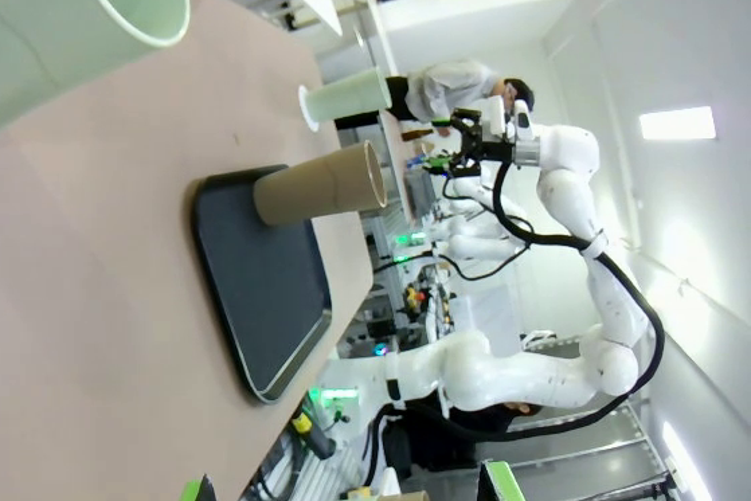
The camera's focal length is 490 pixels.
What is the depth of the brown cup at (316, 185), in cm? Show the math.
Actual size ≈ 7.2 cm
Opposite edges: (309, 160), (326, 216)
Size in the image = √((326 − 309)² + (216 − 160)²) = 59 px
Distance from the camera = focal length × actual size ÷ size in the image = 490 × 7.2 ÷ 59 = 59.8 cm
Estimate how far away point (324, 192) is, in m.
0.584
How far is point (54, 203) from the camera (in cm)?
30.6
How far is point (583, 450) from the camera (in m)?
3.602
